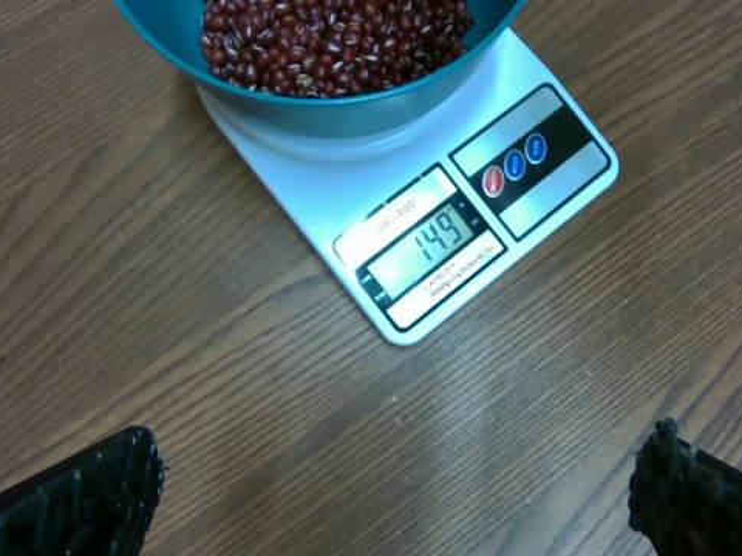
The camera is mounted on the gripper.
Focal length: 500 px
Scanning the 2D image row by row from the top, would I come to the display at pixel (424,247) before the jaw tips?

Yes.

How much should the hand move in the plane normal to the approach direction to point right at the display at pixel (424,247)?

Right: 0.8 centimetres, down: 2.1 centimetres.

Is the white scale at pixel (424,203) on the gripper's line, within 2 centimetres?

Yes.

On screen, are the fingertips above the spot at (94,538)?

Yes.

